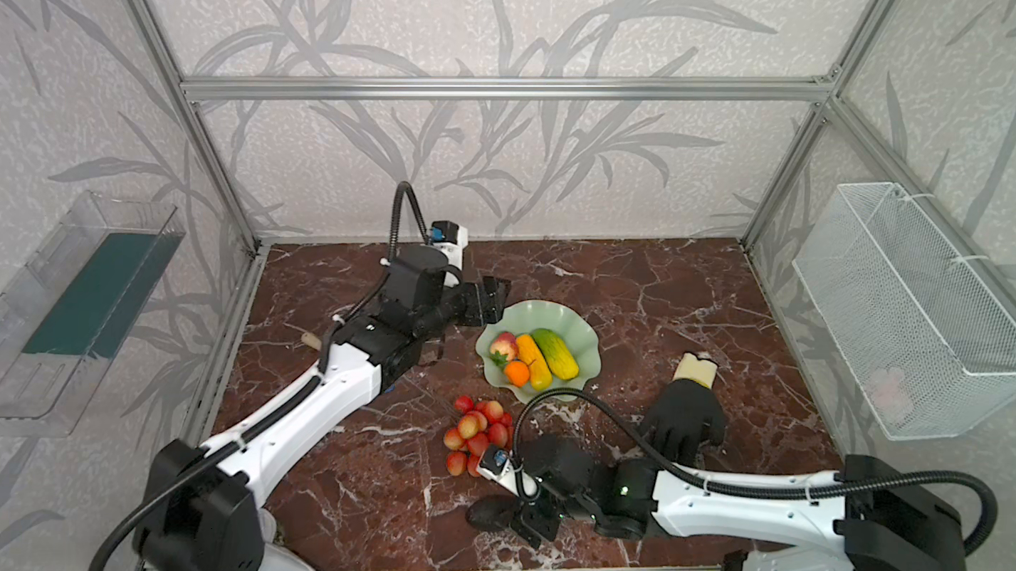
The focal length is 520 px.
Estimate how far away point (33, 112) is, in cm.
67.1
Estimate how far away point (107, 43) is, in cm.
80.2
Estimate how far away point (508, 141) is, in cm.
107.9
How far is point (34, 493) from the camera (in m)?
0.679
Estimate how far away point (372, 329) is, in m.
0.599
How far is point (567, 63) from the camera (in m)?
0.956
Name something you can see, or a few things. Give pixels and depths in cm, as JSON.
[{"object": "orange tangerine", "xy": [516, 372], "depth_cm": 97.5}, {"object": "white wire basket", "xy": [954, 367], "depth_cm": 61.0}, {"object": "pink object in basket", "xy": [890, 394], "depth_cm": 74.8}]
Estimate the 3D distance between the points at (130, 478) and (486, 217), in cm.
84.5
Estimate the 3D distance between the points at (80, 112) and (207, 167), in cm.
31.8
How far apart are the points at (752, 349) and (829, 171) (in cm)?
37.4
